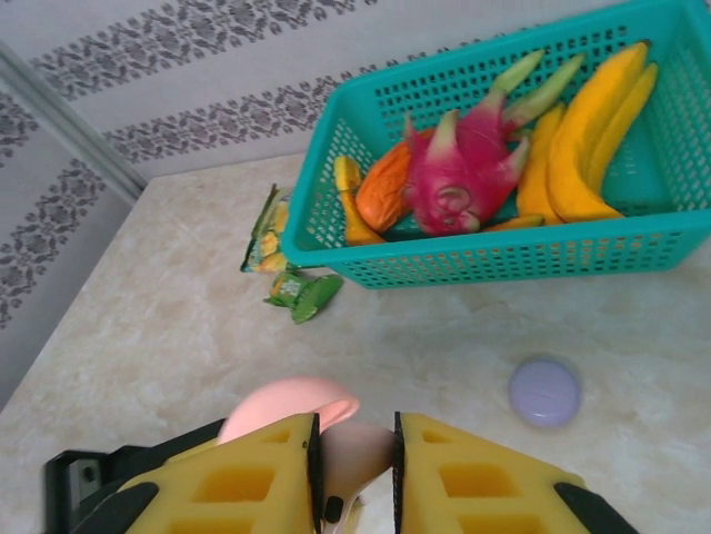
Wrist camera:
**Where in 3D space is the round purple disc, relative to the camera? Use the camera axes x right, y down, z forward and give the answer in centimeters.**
(13.7, 8.6, 31.6)

